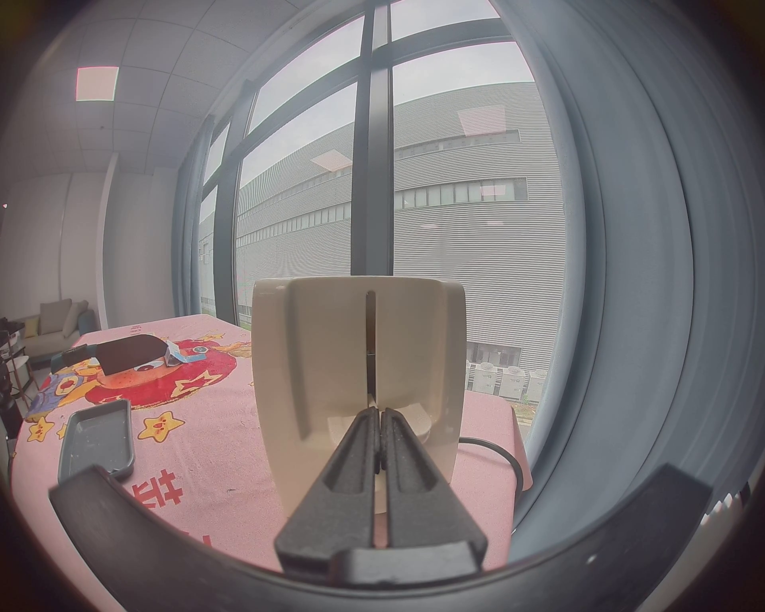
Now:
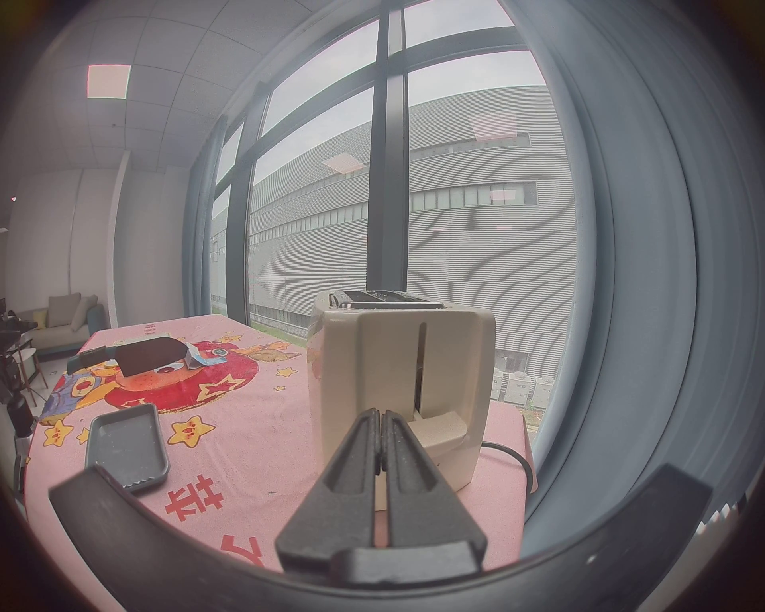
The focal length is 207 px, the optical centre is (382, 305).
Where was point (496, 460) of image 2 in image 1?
[480, 457]
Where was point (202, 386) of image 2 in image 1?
[178, 383]
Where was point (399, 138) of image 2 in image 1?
[383, 134]
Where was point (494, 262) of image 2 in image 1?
[483, 258]
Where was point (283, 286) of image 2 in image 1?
hidden
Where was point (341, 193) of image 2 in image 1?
[330, 192]
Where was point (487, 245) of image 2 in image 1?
[475, 240]
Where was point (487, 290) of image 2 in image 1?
[476, 286]
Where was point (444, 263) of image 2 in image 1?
[433, 260]
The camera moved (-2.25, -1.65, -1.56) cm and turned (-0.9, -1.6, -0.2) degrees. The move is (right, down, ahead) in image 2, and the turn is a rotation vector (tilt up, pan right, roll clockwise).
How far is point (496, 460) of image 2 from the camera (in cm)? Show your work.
Match in image 1: (480, 457)
Lens distortion: too large to triangulate
Depth: about 16.1 cm
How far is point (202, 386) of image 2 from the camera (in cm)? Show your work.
Match in image 1: (178, 383)
Lens distortion: too large to triangulate
Depth: about 26.4 cm
